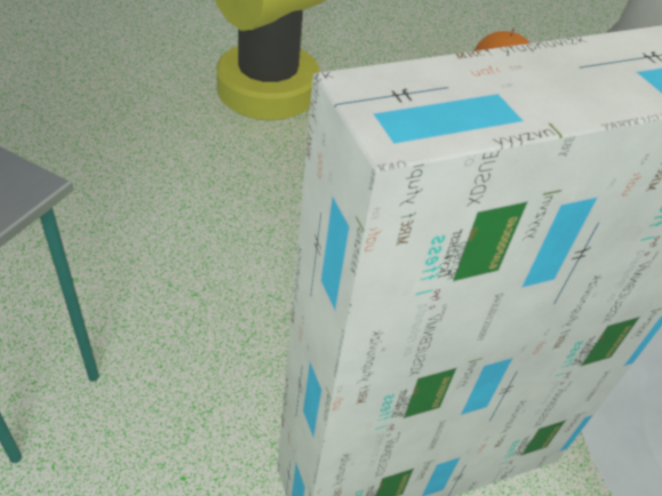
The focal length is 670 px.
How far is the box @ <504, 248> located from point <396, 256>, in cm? 4.8
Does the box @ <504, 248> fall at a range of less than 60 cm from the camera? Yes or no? Yes
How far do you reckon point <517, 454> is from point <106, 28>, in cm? 69.6
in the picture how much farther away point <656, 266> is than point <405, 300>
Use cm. 5.7
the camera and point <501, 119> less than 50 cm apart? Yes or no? Yes
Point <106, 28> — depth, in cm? 82.9
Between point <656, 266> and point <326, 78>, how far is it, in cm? 18.4
